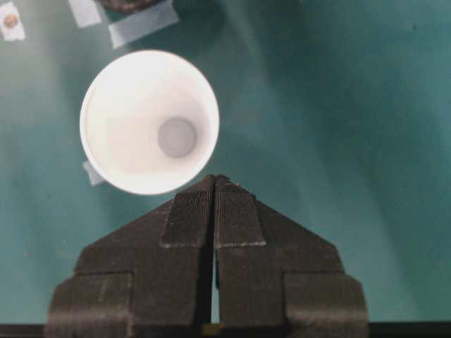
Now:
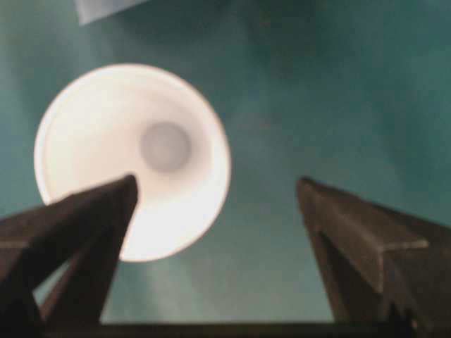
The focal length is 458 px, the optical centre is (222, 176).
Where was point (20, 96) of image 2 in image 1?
[66, 104]
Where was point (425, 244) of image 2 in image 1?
on the gripper
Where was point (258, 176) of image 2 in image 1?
[254, 158]
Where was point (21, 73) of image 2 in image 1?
[68, 86]
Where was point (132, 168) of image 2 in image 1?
[151, 154]
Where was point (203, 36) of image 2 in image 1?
[206, 50]
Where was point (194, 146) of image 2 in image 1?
[201, 134]
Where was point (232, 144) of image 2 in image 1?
[231, 132]
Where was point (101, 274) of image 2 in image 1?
on the gripper
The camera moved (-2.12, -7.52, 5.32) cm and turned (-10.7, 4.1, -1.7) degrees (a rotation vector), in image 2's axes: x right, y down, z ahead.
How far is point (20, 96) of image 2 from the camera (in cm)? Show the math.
In image 1: (66, 104)
Lens distortion: small
Corrected for the turn = (66, 104) rotated by (10.7, -4.1, 1.7) degrees = (23, 4)
Disparity in y = 4 - 96 = -92 px
Pixels from centre = 4 - 176 = -172 px
Depth = (focal length × move down - pixels from centre × move ahead) / disparity = (458 × (-7.52) - (-172) × 5.32) / (-92) = (-3444.16 - (-915.04)) / (-92) = -2529.12 / (-92) = 27.5 cm
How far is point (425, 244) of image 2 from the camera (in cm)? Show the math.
In image 1: it moves with the camera, so can't triangulate
Depth ≈ 9.0 cm
